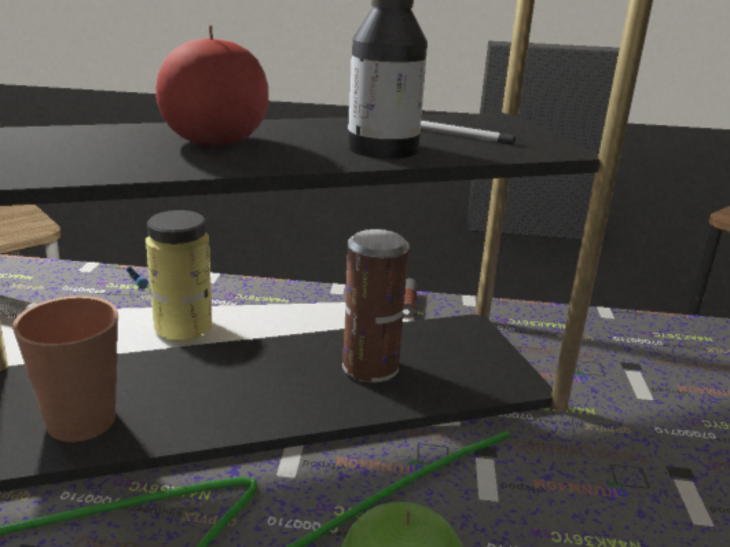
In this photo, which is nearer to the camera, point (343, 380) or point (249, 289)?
point (343, 380)

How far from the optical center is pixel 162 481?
0.53 metres

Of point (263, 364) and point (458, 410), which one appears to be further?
point (263, 364)

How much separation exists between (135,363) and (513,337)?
0.39 m

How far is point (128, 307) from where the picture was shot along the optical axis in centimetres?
76.8

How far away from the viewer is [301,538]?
484 millimetres

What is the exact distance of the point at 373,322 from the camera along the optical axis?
1.995ft

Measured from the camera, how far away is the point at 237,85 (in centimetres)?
48.3

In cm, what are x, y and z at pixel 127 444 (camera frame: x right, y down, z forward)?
(-18.8, 13.5, 54.7)

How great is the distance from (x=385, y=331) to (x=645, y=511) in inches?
9.59

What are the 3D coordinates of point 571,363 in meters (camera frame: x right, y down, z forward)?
(0.179, 0.078, 0.615)

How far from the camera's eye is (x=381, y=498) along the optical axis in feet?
1.72

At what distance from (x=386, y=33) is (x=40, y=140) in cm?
27.2

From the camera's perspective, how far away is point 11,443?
0.54m

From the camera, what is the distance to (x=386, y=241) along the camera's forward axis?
0.60m

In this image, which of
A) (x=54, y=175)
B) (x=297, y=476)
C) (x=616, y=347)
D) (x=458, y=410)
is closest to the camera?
(x=54, y=175)

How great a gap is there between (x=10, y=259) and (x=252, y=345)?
388mm
